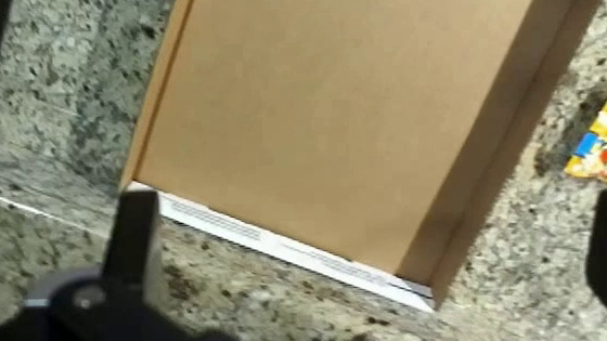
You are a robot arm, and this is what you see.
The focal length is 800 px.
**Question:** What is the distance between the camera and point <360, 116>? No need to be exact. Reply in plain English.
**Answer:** Point <360, 116> appears at a camera distance of 74 centimeters.

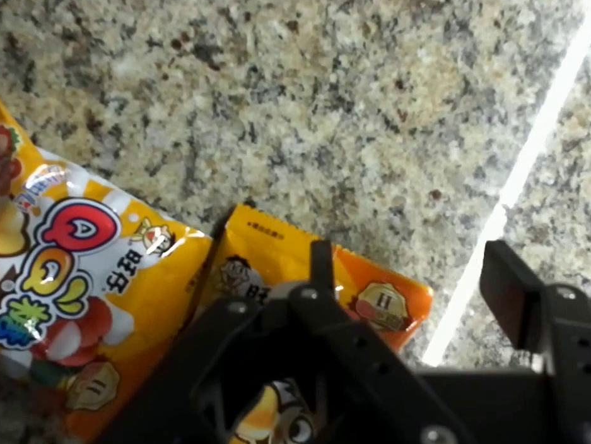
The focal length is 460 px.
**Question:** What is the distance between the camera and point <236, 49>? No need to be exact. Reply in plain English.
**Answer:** Point <236, 49> appears at a camera distance of 20 centimeters.

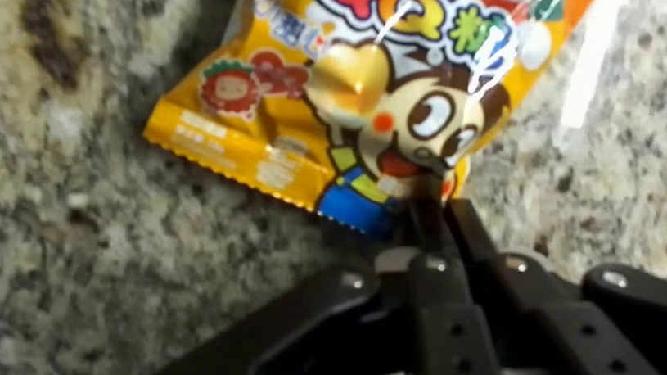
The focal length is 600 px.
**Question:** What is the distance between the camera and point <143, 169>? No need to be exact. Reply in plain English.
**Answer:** Point <143, 169> appears at a camera distance of 16 centimeters.

